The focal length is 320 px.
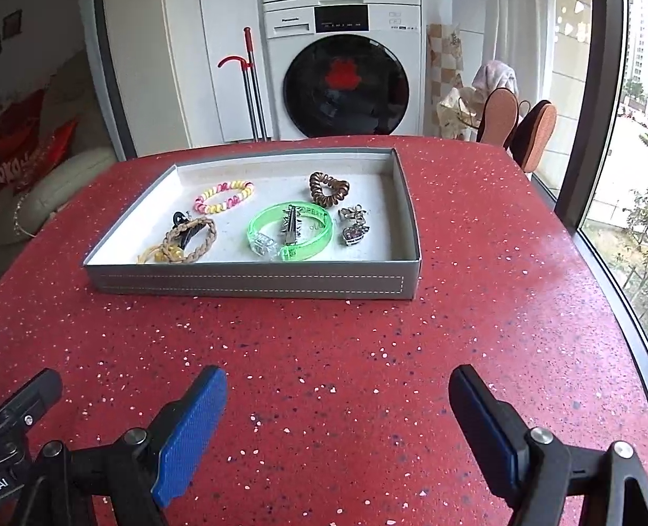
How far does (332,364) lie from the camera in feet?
0.631

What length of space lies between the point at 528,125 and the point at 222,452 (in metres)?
0.995

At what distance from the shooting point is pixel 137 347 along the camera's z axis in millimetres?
212

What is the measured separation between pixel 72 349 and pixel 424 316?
0.951 feet

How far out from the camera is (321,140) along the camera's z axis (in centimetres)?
50.0

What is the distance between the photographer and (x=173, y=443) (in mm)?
68

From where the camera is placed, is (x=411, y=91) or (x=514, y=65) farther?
(x=411, y=91)

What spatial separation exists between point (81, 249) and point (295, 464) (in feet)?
1.231

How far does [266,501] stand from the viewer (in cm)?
12.9

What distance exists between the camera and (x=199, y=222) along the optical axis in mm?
296

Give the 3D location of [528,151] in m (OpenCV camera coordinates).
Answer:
(0.589, -0.336, 0.767)

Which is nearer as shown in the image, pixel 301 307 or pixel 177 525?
pixel 177 525

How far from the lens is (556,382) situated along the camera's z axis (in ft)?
0.521

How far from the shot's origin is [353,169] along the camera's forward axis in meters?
0.381

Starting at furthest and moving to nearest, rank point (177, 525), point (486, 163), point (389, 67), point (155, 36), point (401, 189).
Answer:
point (389, 67), point (155, 36), point (486, 163), point (401, 189), point (177, 525)

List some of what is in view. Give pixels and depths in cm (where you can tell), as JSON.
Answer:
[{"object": "translucent green bangle", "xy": [288, 231]}, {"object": "grey rectangular tray", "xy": [250, 278], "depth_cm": 22.5}, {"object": "white washing machine", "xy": [342, 72], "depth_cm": 108.9}, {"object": "red speckled table", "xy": [345, 345], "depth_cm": 20.2}, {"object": "small silver charms", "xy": [353, 230], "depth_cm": 27.8}]

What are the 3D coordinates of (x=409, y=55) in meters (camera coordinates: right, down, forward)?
(0.314, -0.796, 1.017)

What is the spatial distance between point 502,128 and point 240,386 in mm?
913
